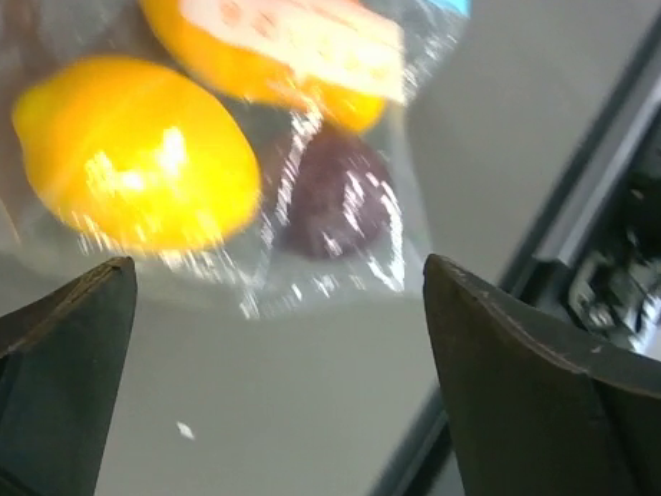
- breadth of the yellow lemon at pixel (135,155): 68 millimetres.
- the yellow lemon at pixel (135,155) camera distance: 177 millimetres.
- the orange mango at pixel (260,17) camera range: 200 millimetres.
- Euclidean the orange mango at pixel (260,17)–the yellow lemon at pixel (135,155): 68 millimetres.
